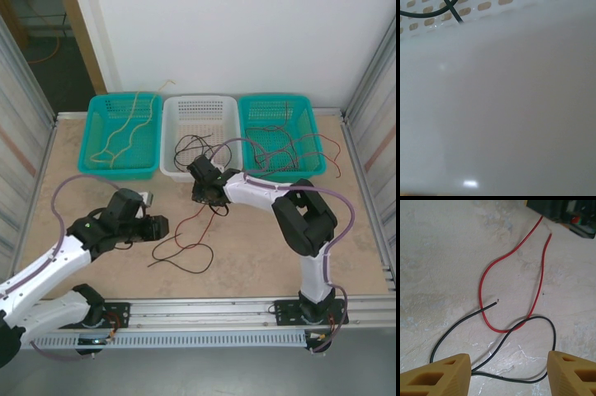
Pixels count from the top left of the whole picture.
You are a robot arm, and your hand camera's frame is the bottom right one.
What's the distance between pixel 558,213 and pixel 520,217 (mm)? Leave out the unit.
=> 105
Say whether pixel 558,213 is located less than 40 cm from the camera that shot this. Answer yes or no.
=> yes
